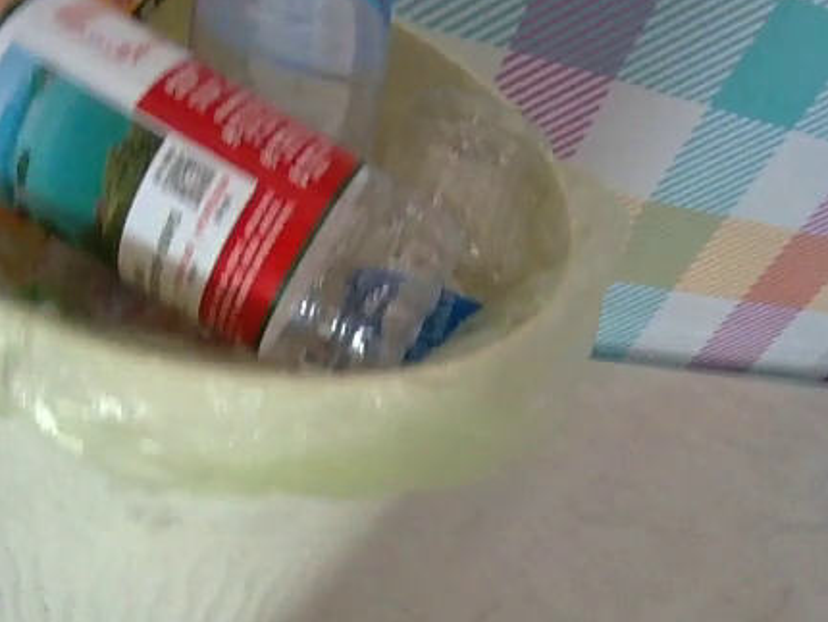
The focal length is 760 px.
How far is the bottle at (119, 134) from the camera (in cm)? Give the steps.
True size ≈ 5.9 cm
Endpoints: (61, 237), (172, 44)
Size in pixels = sqrt((172 - 61)^2 + (237 - 44)^2) = 223 px
Distance from the camera = focal length * true size / size in pixels = 760 * 5.9 / 223 = 20.1 cm
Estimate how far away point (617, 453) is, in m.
0.665
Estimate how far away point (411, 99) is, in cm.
36.2
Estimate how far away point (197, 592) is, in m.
0.281
